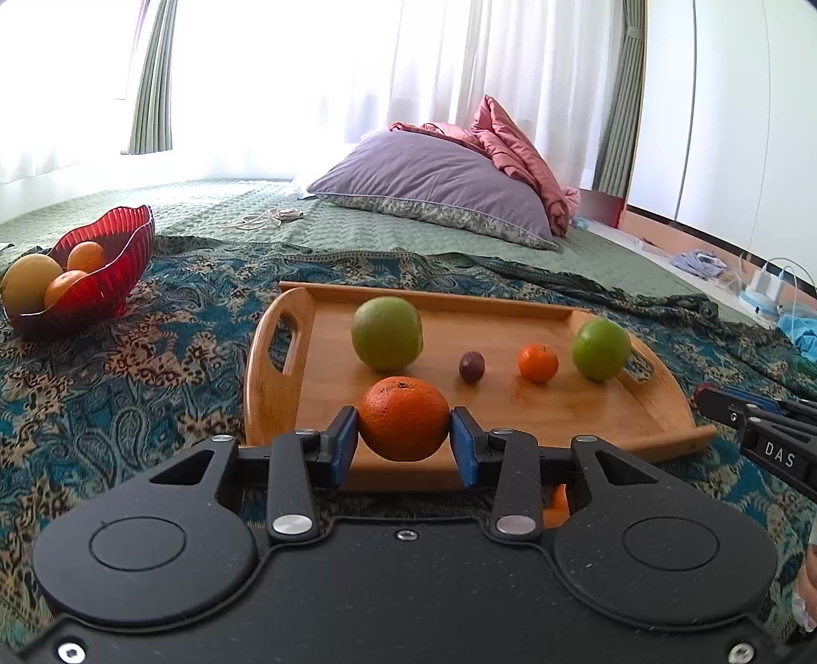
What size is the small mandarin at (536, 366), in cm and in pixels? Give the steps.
Real span ≈ 3.6 cm
Edges: (531, 383), (544, 344)
Apparent span = √((544 − 531)² + (383 − 344)²) = 41 px
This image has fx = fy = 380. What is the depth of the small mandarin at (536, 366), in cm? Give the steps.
Distance from the camera = focal length × real span ÷ apparent span = 380 × 3.6 ÷ 41 = 33.4 cm
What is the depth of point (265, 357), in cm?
25.3
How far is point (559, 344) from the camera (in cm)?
40.1
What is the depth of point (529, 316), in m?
0.45
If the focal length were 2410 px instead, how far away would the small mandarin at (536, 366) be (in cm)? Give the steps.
Distance from the camera = focal length × real span ÷ apparent span = 2410 × 3.6 ÷ 41 = 211.6 cm
